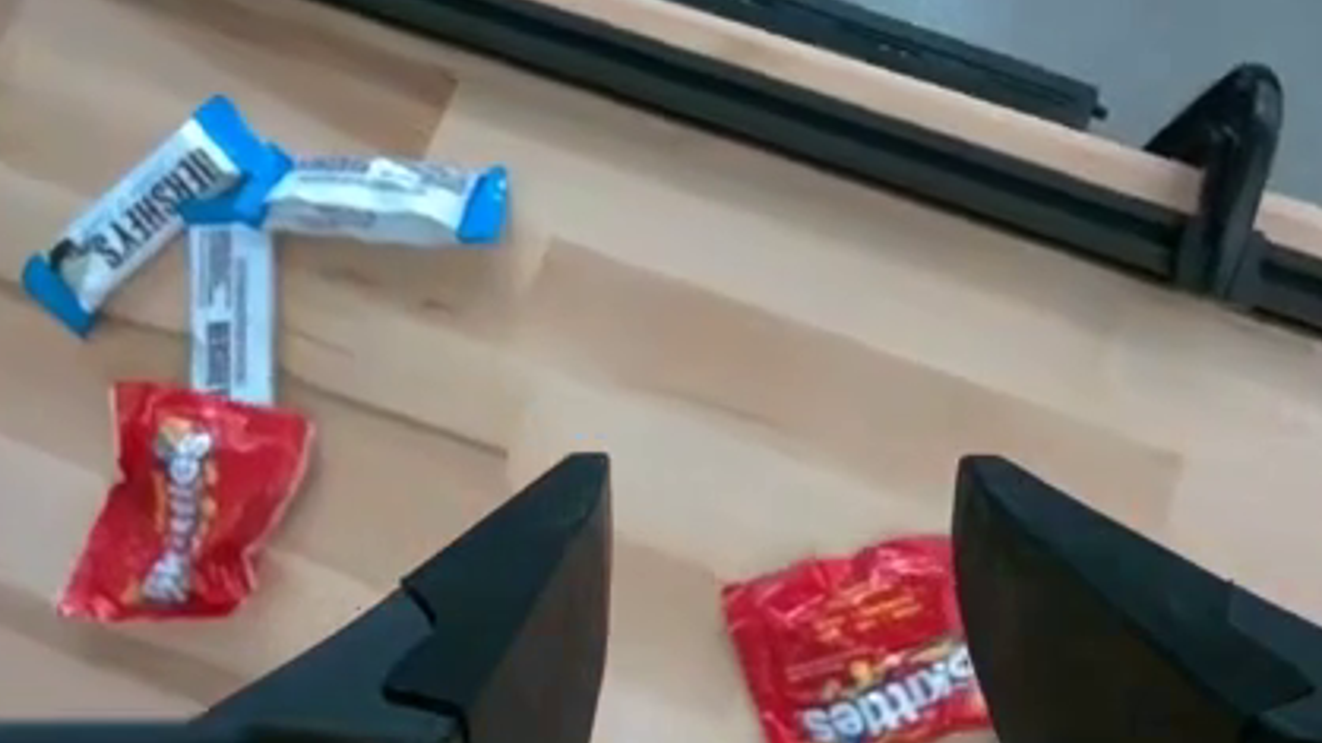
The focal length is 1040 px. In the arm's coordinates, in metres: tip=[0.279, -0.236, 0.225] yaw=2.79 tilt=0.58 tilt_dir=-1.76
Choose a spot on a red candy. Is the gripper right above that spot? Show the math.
Red candy: pixel (858, 662)
Going straight down, the gripper lands at: (816, 550)
Gap right in the picture ~ 0.012 m
Gap up in the picture ~ -0.034 m
Picture right, in the arm's axes = (cos(yaw), sin(yaw)) = (cos(2.79), sin(2.79)) = (-0.939, 0.344)
Picture up, in the arm's axes = (-sin(yaw), cos(yaw)) = (-0.344, -0.939)
Move = gap right * picture right + gap up * picture up = 0.012 * (-0.939, 0.344) + (-0.034) * (-0.344, -0.939) = (0.000, 0.036) m
Target = tip + move = (0.279, -0.236) + (0.000, 0.036) = (0.279, -0.200) m
Length of the move = sqrt(0.000**2 + 0.036**2) = 0.036 m
Lined up (within 0.02 m)? 0.036 >= 0.02, so no
